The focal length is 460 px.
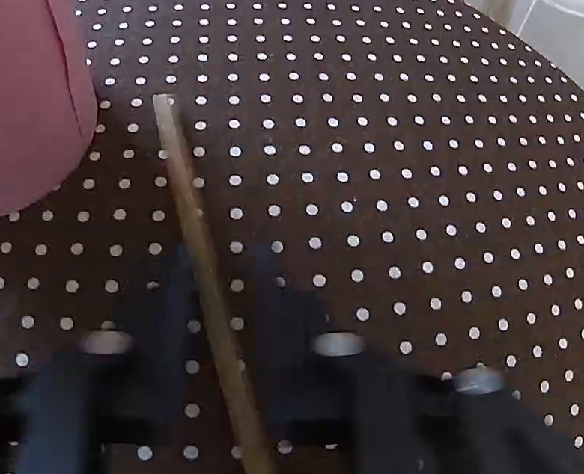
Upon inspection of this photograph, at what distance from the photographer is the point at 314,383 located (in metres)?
0.084

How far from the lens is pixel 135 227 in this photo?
0.446 feet

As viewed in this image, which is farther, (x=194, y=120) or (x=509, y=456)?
(x=194, y=120)

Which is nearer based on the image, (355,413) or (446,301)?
(355,413)

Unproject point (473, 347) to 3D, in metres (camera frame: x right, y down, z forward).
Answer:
(0.057, 0.036, 0.134)

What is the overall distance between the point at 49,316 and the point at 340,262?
0.285 feet

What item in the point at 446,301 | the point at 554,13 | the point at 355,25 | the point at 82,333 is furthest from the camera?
the point at 554,13

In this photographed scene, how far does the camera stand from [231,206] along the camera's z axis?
144 millimetres

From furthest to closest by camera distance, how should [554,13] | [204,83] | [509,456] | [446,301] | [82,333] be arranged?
1. [554,13]
2. [204,83]
3. [446,301]
4. [82,333]
5. [509,456]

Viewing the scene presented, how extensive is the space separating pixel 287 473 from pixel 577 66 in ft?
1.538

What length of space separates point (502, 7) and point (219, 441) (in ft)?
1.568

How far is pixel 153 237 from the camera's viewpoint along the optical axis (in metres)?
0.135

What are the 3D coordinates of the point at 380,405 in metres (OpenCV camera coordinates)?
(0.016, 0.029, 0.075)

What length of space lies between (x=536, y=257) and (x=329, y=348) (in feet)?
0.336

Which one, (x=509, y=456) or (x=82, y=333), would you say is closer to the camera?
(x=509, y=456)

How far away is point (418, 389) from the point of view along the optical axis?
0.263ft

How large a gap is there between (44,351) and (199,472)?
54 mm

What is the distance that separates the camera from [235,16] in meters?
0.186

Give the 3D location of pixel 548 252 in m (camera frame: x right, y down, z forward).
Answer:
(0.095, 0.010, 0.153)

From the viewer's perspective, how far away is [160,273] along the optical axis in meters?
0.130

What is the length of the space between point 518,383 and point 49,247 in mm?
152

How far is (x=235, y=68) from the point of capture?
17.1 cm

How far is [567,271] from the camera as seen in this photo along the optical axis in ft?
0.493
